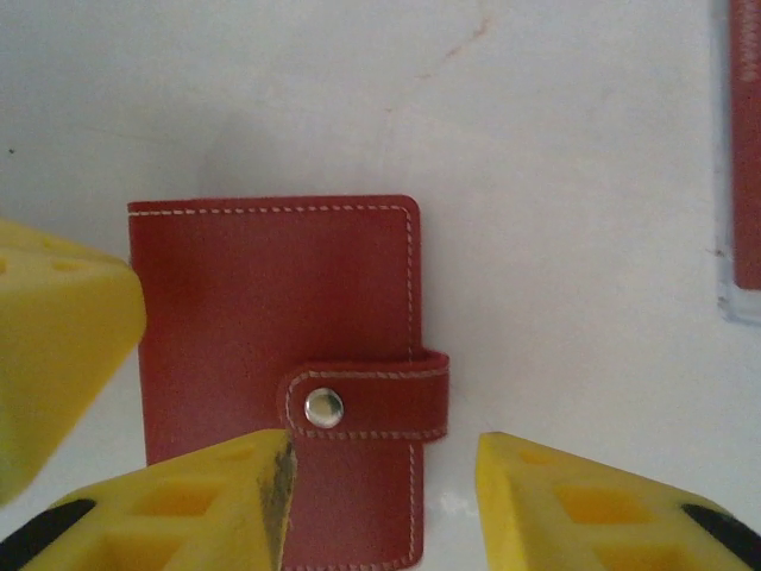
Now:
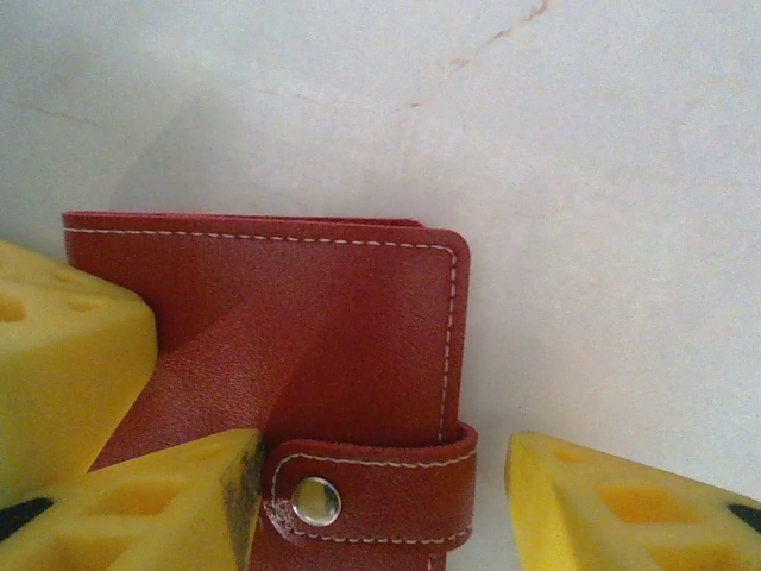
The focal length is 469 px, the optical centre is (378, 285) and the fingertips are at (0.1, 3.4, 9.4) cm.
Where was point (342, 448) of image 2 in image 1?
[340, 364]
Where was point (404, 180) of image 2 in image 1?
[385, 167]
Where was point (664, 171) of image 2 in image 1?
[586, 146]
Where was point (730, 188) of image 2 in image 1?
[641, 156]
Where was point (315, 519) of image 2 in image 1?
[323, 422]
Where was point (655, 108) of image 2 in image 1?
[576, 100]
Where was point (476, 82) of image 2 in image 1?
[436, 90]
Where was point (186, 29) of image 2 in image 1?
[222, 62]
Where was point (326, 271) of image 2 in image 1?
[317, 232]
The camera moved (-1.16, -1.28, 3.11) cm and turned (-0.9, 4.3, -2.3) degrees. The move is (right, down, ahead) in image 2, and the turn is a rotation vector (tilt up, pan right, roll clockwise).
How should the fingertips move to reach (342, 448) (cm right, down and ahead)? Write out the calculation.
Same point in image 1: (340, 364)
Lens distortion: small
With the camera's turn undone = (340, 364) rotated by (0.9, -4.3, 2.3) degrees = (301, 355)
Shift in y = 355 - 448 = -93 px
Pixels from centre = 355 - 285 = 70 px
Depth = (focal length * move down - pixels from centre * move ahead) / shift = (469 * (-1.28) - 70 * 3.11) / (-93) = (-600.32 - 217.7) / (-93) = -818.02 / (-93) = 8.8 cm
Right of the camera = (x - centre x) * depth / focal length = (342 - 378) * 8.8 / 469 = -0.7 cm
Down from the camera = (y - centre y) * depth / focal length = (448 - 285) * 8.8 / 469 = 3.1 cm
From the fingertips = (right, down, depth) - fingertips = (-0.7, 3.1, 8.8) - (0.1, 3.4, 9.4) = (-0.8, -0.3, -0.6) cm
Is that point where the fingertips would close? yes
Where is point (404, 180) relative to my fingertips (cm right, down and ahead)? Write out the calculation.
Same point in image 1: (385, 167)
Lens distortion: small
With the camera's turn undone = (385, 167) rotated by (0.9, -4.3, 2.3) degrees = (355, 159)
Shift in x = 355 - 404 = -49 px
Pixels from centre = 355 - 378 = -23 px
Depth = (focal length * move right - pixels from centre * move ahead) / shift = (469 * (-1.16) - (-23) * 3.11) / (-49) = (-544.04 - (-71.53)) / (-49) = -472.51 / (-49) = 9.6 cm
Right of the camera = (x - centre x) * depth / focal length = (404 - 378) * 9.6 / 469 = 0.5 cm
Down from the camera = (y - centre y) * depth / focal length = (180 - 285) * 9.6 / 469 = -2.1 cm
From the fingertips = (right, down, depth) - fingertips = (0.5, -2.1, 9.6) - (0.1, 3.4, 9.4) = (0.4, -5.5, 0.2) cm
Is that point where the fingertips would close? no
